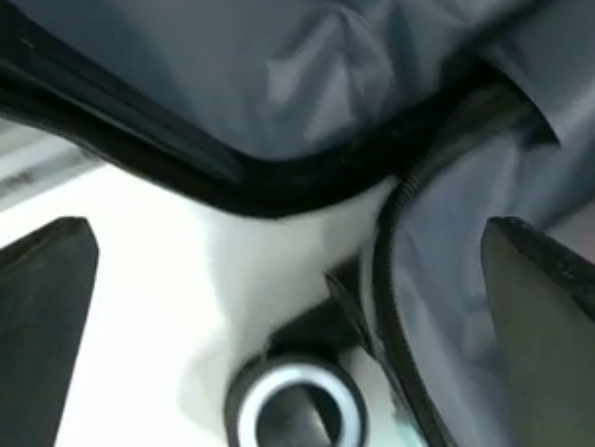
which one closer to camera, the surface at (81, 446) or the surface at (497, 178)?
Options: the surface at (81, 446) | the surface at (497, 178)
the surface at (497, 178)

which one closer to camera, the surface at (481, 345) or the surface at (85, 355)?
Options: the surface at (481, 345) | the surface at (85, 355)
the surface at (481, 345)

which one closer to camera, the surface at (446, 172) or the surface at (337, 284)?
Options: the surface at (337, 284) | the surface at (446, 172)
the surface at (446, 172)

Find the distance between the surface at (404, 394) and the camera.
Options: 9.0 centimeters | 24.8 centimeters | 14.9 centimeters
24.8 centimeters

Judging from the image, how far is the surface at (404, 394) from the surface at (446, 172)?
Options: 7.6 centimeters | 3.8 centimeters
7.6 centimeters

